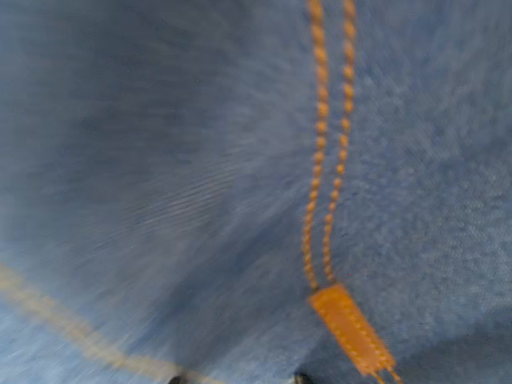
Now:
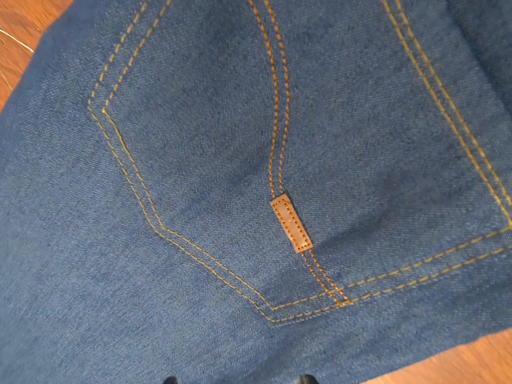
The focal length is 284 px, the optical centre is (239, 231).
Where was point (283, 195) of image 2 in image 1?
moved
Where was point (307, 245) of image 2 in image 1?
moved
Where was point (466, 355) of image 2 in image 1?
out of view
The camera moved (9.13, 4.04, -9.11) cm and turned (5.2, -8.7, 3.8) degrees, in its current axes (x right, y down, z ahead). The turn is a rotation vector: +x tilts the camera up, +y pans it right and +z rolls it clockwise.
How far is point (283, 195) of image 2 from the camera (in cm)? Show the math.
In image 1: it moved, so can't triangulate
Depth ≈ 13.4 cm
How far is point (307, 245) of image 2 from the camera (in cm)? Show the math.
In image 1: it moved, so can't triangulate
Depth ≈ 13.7 cm
